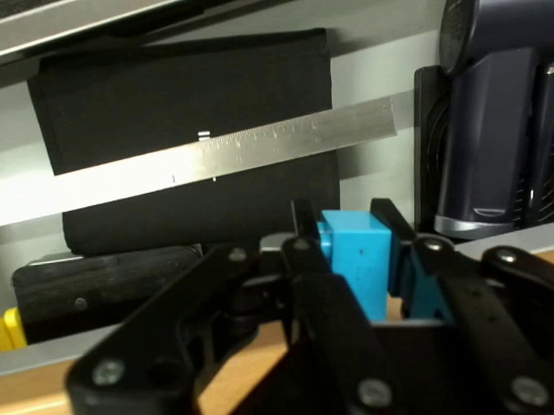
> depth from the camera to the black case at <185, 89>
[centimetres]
29.2 centimetres
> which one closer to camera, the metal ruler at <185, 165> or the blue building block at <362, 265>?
the blue building block
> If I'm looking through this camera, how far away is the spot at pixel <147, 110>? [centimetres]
29.5 centimetres
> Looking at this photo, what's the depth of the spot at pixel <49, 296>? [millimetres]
314 millimetres
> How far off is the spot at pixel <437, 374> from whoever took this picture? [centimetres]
8.2 centimetres
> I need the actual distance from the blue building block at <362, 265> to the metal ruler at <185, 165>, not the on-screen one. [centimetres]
18.6 centimetres
